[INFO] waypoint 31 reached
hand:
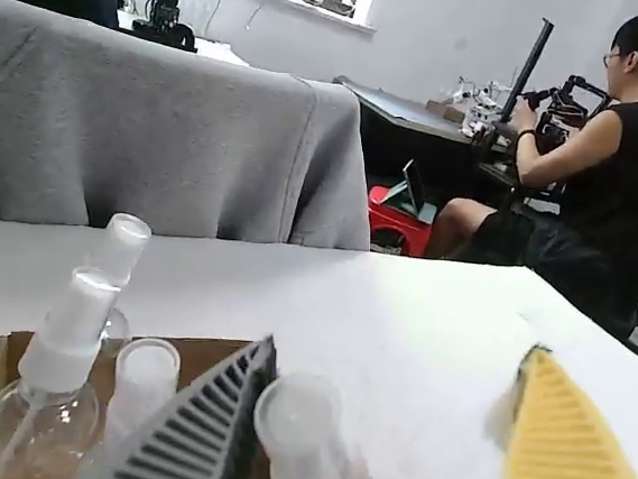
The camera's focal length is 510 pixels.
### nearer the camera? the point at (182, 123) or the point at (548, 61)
the point at (182, 123)

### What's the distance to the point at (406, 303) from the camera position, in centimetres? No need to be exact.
51 cm

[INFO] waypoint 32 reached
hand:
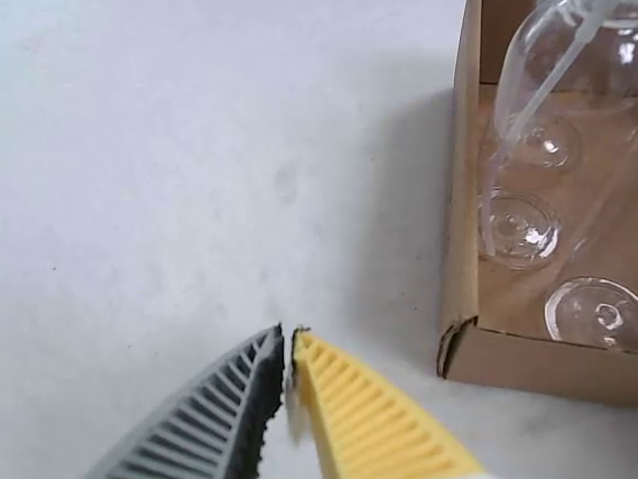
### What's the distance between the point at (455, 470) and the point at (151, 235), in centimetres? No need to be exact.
17 cm

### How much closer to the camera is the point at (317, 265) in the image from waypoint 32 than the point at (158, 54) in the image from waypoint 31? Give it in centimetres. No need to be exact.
24 cm

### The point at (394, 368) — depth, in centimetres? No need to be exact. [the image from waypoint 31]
41 cm

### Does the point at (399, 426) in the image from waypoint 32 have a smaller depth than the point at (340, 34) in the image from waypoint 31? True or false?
true

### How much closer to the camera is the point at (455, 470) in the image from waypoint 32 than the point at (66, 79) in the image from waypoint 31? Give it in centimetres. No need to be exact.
34 cm

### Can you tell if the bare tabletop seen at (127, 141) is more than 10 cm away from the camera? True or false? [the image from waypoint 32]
true

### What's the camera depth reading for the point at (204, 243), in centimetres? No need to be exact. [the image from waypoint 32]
22 cm

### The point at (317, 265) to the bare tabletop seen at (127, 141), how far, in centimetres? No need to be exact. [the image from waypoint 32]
12 cm

